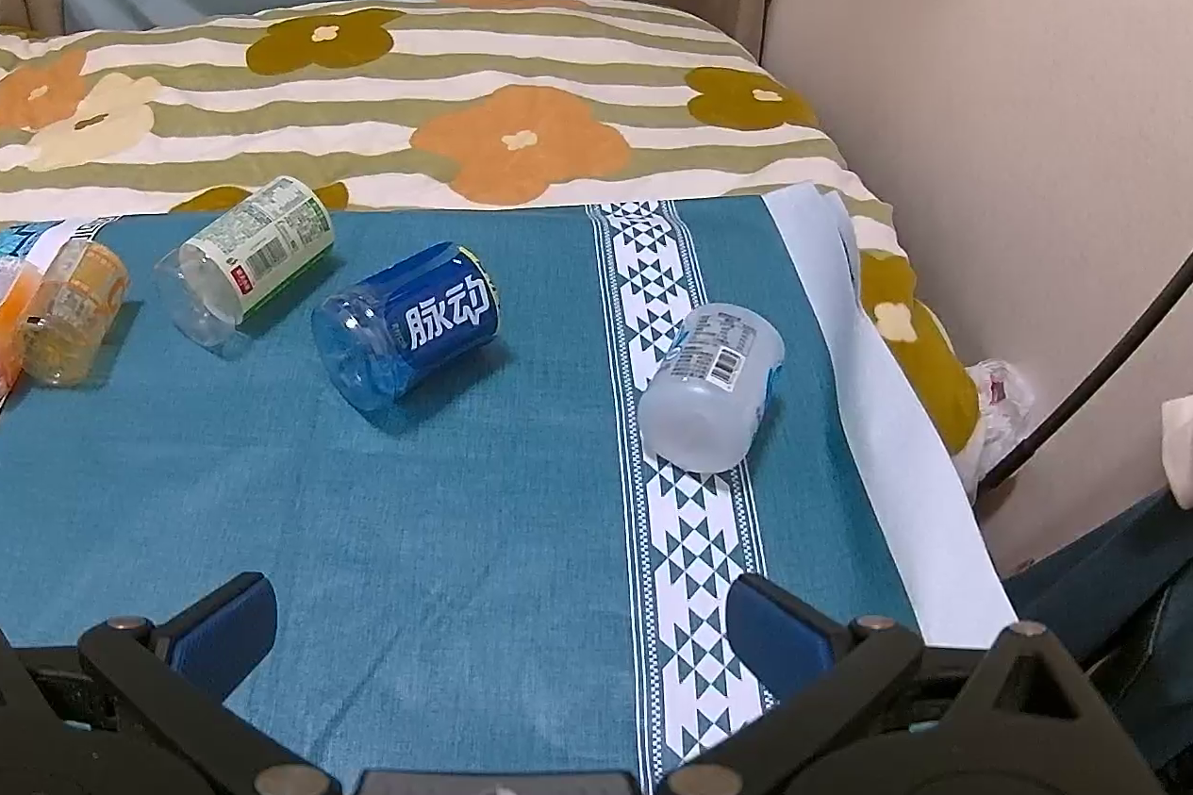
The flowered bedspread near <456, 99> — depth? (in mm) I'd estimate 948 mm.
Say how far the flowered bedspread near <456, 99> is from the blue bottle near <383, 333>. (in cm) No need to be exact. My estimate is 74 cm.
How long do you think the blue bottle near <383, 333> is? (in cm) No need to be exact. I'd say 10 cm.
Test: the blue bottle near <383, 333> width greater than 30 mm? yes
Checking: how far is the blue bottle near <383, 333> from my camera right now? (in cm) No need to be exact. Its depth is about 34 cm.
